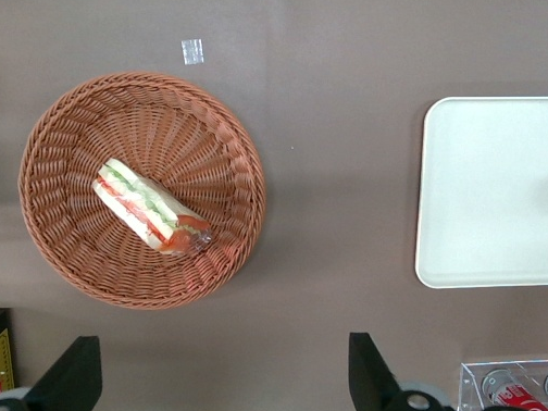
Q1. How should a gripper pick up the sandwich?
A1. Grip it gently across its narrow sides so the soft bread and filling aren't crushed.

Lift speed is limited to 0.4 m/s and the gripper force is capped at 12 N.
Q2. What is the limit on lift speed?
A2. 0.4 m/s

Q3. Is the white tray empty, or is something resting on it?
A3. The visible part of the white tray is empty.

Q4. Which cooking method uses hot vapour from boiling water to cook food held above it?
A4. Steaming

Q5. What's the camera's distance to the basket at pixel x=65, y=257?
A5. 0.533 m

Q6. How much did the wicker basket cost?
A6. The photo can't show what the basket cost.

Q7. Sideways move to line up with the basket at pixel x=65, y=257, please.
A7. left 0.224 m

